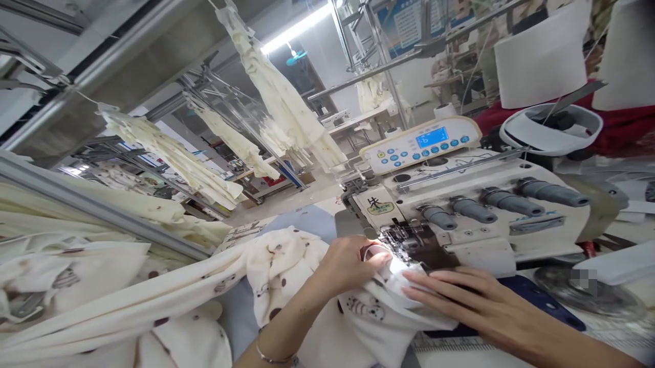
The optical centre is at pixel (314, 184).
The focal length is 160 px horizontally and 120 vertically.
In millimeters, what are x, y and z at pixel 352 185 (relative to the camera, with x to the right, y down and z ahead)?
(47, 1, 198)

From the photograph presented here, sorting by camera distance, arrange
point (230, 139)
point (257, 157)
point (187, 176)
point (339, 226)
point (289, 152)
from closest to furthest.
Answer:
point (339, 226) < point (187, 176) < point (230, 139) < point (257, 157) < point (289, 152)

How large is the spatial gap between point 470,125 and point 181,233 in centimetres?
102.2

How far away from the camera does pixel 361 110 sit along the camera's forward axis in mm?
2482

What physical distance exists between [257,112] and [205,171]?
1.80m

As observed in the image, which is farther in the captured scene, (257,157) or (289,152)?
(289,152)

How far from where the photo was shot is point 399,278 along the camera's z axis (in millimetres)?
208

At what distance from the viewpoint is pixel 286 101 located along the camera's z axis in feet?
2.69

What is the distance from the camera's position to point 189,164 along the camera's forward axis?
3.575ft

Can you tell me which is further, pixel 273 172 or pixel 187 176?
pixel 273 172

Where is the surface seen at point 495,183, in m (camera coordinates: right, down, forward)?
(0.203, -0.002, 0.180)

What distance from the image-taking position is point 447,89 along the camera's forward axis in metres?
1.90

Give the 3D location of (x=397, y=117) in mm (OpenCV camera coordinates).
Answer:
(1069, -1134, 2053)

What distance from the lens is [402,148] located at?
0.24 metres

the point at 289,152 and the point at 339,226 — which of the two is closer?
the point at 339,226

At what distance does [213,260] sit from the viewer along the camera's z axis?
0.36 m

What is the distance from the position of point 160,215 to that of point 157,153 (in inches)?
26.50

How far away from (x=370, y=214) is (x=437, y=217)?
0.07m

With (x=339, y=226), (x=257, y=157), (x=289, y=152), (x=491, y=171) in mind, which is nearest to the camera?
(x=491, y=171)

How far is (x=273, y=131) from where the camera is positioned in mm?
2609

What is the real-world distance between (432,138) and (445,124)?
25mm

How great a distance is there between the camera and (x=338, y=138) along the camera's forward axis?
228.6 cm

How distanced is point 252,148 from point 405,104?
1895 millimetres
